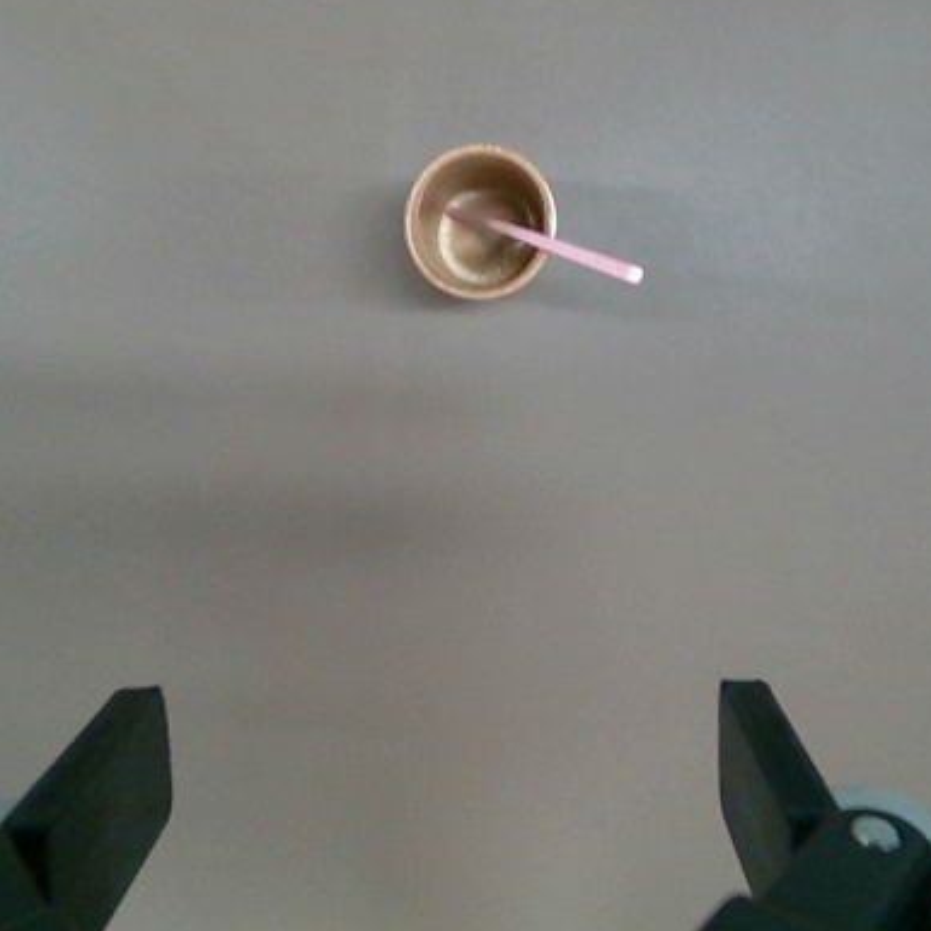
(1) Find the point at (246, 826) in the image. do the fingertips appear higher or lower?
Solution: The fingertips are higher in the image.
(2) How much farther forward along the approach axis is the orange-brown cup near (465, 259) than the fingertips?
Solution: 42.6 cm in the pointing direction.
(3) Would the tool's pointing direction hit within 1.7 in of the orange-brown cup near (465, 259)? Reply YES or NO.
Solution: NO
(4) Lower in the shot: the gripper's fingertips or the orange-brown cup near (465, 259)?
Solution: The gripper's fingertips are lower in the shot.
